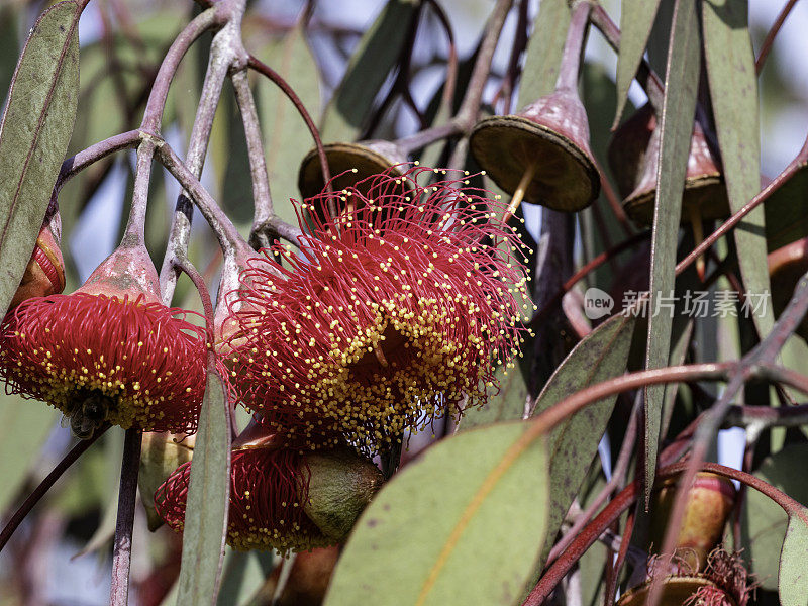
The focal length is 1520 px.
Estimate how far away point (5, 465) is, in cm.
38.1
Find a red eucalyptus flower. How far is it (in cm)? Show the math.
Pixel: (380, 310)
Endpoints: (244, 403), (505, 225)
Size in the image = √((505 - 244)² + (403 - 225)²) = 316 px
Actual size ≈ 5.4 cm
Distance = focal length · actual size / size in the image = 1520 · 5.4 / 316 = 26.0 cm
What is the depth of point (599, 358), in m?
0.285
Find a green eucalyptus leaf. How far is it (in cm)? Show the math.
Pixel: (587, 420)
Endpoints: (540, 564), (609, 319)
Size in the image = √((609 - 540)² + (564 - 319)²) = 255 px
Actual size ≈ 4.7 cm
Distance = focal length · actual size / size in the image = 1520 · 4.7 / 255 = 28.0 cm
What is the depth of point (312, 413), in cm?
25.9
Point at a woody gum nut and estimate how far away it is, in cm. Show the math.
Pixel: (348, 165)
Endpoints: (298, 178), (403, 150)
Size in the image = √((403 - 298)² + (178 - 150)²) = 109 px
Actual size ≈ 2.2 cm
Distance = focal length · actual size / size in the image = 1520 · 2.2 / 109 = 30.7 cm
